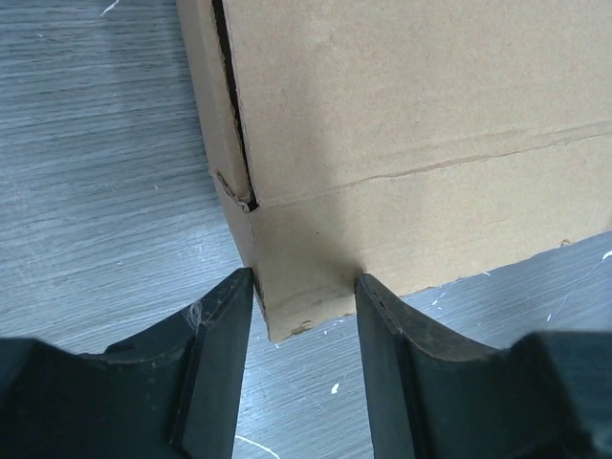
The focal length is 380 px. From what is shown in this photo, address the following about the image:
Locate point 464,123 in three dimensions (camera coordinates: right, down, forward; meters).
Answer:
(0.056, -0.038, 0.132)

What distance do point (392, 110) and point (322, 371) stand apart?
0.671 ft

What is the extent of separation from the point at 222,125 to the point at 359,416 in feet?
0.907

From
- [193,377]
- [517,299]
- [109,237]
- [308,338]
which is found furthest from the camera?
[517,299]

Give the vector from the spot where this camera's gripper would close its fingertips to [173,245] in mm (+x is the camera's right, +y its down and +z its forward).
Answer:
(-65, -10, 41)

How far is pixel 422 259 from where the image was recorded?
0.151 metres

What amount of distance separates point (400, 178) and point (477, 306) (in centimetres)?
22.5

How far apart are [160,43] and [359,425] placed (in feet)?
1.001

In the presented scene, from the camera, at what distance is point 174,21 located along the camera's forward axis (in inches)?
6.07

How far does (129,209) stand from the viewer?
0.176 m

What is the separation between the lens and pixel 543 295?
34.3 cm

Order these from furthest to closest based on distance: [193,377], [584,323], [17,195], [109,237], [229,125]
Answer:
[584,323]
[109,237]
[17,195]
[229,125]
[193,377]

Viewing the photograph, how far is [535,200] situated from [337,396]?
7.94 inches

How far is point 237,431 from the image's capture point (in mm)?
258

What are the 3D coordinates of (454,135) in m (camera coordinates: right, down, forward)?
(0.053, -0.034, 0.132)

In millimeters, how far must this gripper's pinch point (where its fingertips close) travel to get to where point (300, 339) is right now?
113

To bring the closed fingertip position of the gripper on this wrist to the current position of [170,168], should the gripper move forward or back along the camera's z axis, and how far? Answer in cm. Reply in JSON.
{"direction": "forward", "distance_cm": 2.6}

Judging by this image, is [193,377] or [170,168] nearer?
[193,377]

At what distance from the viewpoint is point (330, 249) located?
0.132 metres

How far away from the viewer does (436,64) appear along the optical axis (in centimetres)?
11.9

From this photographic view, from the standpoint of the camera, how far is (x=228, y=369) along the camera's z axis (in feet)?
0.341

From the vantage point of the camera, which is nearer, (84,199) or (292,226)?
(292,226)

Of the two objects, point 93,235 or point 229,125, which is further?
point 93,235

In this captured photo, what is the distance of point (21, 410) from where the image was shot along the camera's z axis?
35mm

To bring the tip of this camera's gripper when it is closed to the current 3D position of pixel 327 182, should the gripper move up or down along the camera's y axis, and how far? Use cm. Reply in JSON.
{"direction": "up", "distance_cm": 3.2}

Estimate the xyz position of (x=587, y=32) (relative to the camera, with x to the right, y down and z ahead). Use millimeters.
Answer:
(108, -76, 143)
